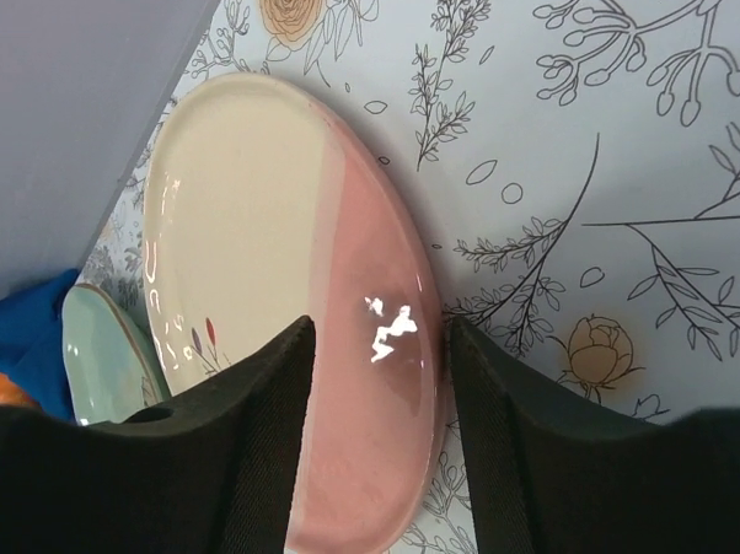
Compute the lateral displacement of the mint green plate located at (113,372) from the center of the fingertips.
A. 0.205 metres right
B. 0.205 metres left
B

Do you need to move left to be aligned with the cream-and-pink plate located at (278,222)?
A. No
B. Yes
B

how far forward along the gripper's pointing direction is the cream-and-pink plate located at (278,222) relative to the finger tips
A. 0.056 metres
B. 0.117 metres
A

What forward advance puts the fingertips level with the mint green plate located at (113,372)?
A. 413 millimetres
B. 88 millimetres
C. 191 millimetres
B

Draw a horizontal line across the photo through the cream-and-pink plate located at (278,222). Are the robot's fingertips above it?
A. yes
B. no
B

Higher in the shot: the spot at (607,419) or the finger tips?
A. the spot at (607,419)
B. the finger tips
B

